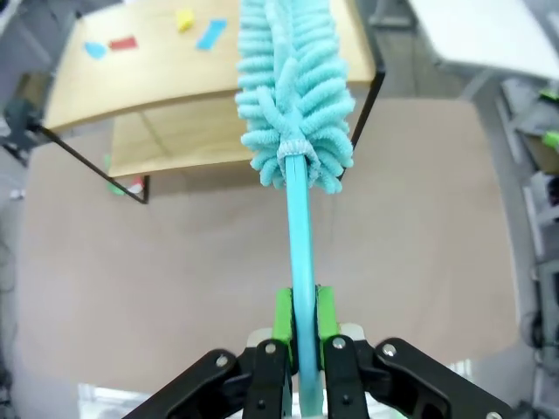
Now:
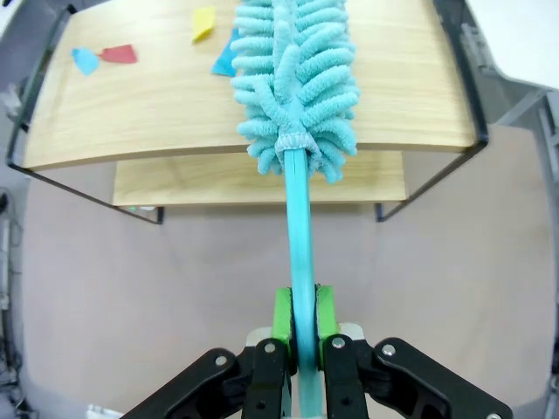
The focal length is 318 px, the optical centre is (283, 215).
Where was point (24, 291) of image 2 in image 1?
[20, 281]
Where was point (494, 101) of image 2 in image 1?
[453, 95]
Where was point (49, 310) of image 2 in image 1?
[44, 295]
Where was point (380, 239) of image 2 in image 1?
[340, 201]
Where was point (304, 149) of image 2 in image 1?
moved
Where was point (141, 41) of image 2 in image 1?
[140, 33]
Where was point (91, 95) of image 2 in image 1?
[103, 71]
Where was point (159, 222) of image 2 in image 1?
[145, 201]
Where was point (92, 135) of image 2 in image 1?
[105, 97]
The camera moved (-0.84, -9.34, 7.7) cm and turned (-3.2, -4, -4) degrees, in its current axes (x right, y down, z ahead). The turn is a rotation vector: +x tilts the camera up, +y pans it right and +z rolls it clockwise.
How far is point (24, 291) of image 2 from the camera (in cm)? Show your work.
In image 1: (20, 281)
Lens distortion: too large to triangulate
Depth ~ 55.4 cm
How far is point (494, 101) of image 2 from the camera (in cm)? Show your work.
In image 1: (453, 95)
Lens distortion: too large to triangulate
Depth ~ 140.7 cm
